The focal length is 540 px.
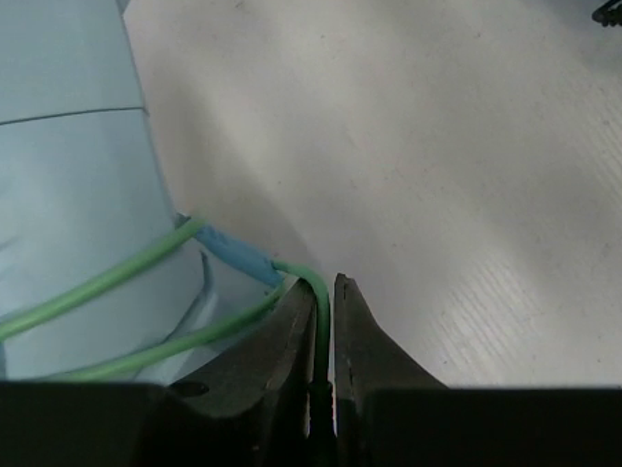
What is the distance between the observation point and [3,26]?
0.130m

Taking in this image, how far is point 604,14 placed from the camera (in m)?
0.172

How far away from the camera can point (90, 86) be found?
13.3cm

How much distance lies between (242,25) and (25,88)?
7.98 inches

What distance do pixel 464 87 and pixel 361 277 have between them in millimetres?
111

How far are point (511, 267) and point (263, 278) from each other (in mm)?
147

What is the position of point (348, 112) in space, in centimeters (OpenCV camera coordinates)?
(2.0, -6.4, 28.6)

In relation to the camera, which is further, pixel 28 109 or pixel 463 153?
pixel 463 153

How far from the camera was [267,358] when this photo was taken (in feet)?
0.291

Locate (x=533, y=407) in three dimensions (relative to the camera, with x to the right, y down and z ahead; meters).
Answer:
(0.014, 0.011, 0.032)

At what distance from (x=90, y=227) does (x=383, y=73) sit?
186 mm

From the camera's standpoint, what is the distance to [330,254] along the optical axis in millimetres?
298

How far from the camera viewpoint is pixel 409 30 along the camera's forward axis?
26.6cm

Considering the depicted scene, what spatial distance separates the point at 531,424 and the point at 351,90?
267 millimetres

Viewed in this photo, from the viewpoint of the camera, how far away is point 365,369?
3.23 inches

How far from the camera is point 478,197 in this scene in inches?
10.15

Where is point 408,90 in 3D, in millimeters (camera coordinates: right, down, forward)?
(49, -72, 269)

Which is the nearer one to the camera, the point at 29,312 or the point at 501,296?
the point at 29,312

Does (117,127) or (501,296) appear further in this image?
(501,296)

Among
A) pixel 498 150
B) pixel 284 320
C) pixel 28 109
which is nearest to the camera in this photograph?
pixel 284 320

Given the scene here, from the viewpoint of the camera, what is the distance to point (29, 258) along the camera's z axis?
5.20 inches

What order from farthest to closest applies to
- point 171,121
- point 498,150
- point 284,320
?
point 171,121 → point 498,150 → point 284,320

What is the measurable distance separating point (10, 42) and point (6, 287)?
2.27 inches
